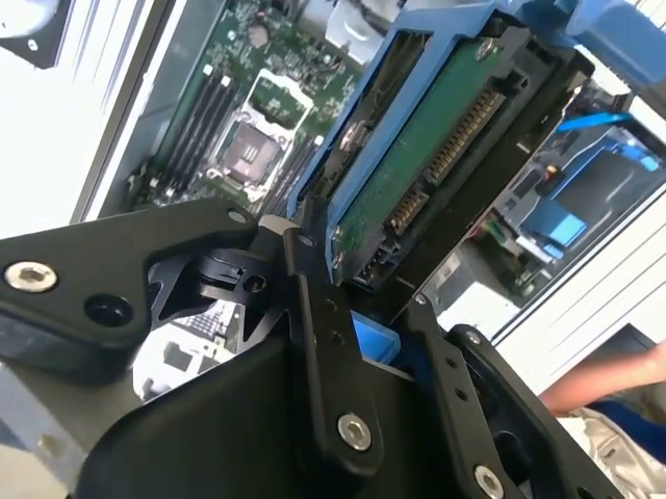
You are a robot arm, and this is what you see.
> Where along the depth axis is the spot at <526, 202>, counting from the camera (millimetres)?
385 millimetres
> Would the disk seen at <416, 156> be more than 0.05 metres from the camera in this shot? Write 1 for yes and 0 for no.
1
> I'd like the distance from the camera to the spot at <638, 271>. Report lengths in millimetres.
608 millimetres
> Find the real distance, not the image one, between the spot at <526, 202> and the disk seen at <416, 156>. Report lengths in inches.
12.4 inches
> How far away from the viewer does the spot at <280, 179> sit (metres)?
0.504 metres
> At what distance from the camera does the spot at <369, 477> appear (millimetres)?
62 millimetres
